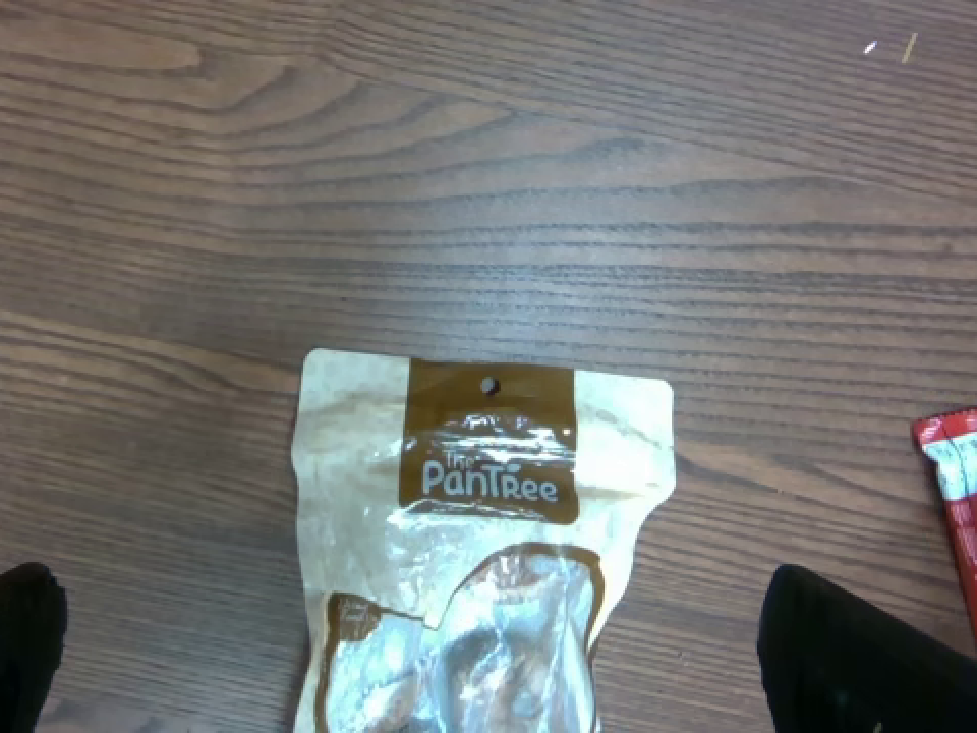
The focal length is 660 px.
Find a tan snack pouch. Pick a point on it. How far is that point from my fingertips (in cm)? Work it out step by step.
Where the fingertips would meet: at (397, 602), depth ≈ 9.5 cm
Tan snack pouch: at (489, 469), depth ≈ 26.0 cm
Forward = object depth - fingertip depth = 26.0 - 9.5 = 16.5 cm
Right of the fingertips ≈ 3.5 cm
Down from the fingertips ≈ 0.6 cm
Total distance = √(forward² + right² + down²) = √(16.5² + 3.5² + 0.6²) = 16.9 cm
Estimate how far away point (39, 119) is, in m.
0.27
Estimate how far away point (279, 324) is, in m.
0.28
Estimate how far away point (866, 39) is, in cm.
27.3
